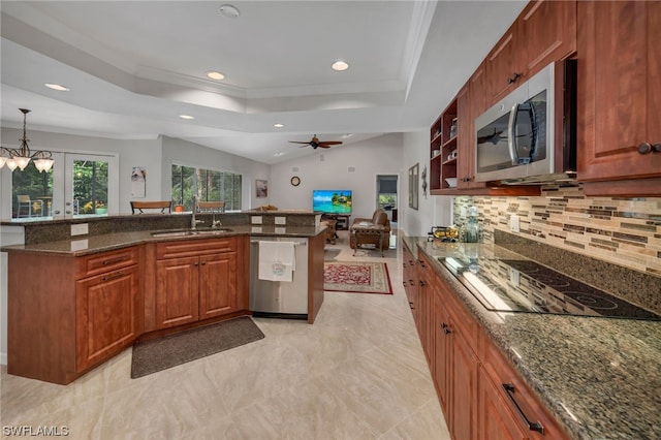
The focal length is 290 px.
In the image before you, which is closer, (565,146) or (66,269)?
(565,146)

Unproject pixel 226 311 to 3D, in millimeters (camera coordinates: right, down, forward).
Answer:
(-1076, 948, 3029)

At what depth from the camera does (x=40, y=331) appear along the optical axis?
81.0 inches

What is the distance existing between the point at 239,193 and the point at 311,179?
8.50 ft

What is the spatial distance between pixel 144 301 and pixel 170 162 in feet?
13.8

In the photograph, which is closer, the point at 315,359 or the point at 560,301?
the point at 560,301

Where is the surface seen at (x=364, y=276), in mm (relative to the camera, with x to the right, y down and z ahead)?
(567, 951, 4938)

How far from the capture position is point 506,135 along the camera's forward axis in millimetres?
1515

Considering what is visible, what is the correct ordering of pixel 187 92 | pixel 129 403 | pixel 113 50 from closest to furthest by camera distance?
pixel 129 403, pixel 113 50, pixel 187 92

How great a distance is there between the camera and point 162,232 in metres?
3.03

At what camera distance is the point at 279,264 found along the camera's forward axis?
9.91 ft

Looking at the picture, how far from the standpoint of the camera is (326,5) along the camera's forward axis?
1979 mm

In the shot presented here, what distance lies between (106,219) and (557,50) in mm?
3572

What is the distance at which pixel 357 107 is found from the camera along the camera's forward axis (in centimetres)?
341

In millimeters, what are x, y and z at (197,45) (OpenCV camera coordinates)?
(-1152, -1510, 2535)

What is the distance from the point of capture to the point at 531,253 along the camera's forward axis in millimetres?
1962

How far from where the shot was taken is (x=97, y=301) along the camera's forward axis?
2.15m

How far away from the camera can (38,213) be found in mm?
4969

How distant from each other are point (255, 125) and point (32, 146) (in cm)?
405

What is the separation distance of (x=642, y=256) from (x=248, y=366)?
7.83ft

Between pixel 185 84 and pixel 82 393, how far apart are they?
9.68 feet

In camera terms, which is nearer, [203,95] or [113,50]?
[113,50]

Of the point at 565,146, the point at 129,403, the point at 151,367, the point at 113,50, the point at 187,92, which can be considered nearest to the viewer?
the point at 565,146
